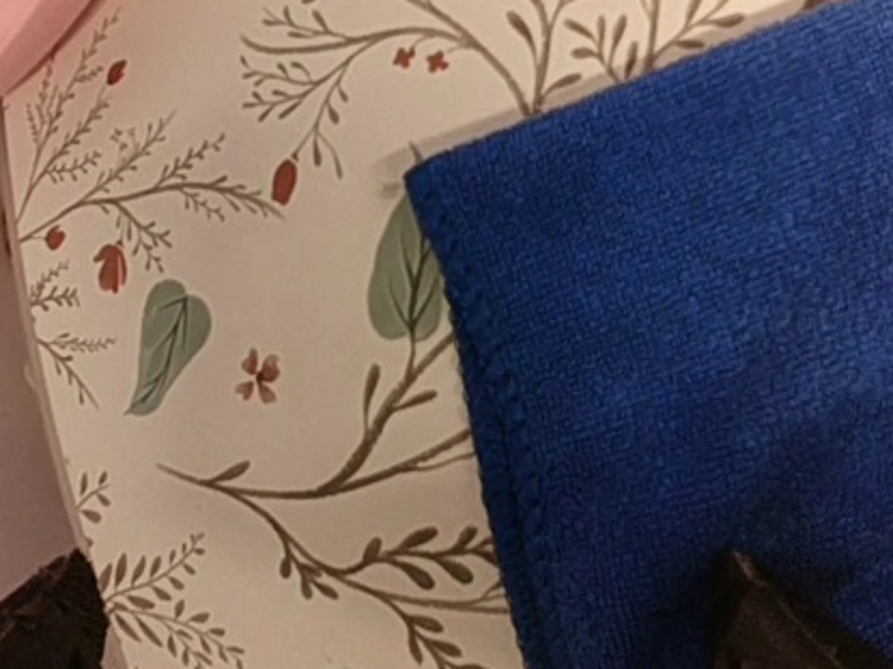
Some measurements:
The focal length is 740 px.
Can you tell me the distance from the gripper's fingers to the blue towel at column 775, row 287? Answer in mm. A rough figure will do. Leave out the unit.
68
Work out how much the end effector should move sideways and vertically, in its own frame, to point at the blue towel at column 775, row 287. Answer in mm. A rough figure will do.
right by 52; up by 40
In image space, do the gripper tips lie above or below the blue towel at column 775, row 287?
below
